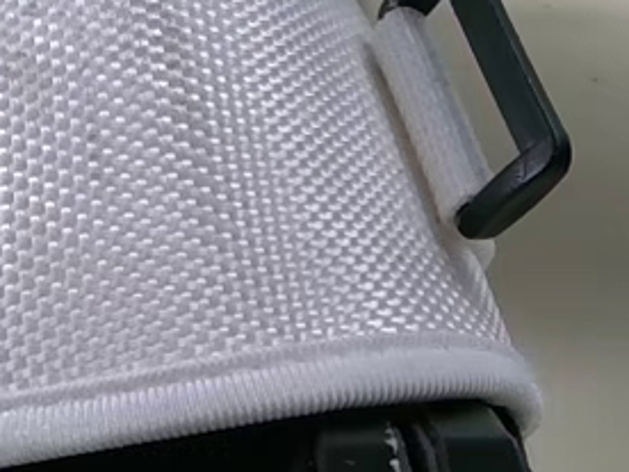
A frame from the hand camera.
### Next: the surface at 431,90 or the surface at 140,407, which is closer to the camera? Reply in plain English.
The surface at 140,407 is in front.

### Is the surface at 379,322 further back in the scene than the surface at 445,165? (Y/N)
N

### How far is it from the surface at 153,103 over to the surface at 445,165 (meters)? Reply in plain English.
Just about 0.034 m.

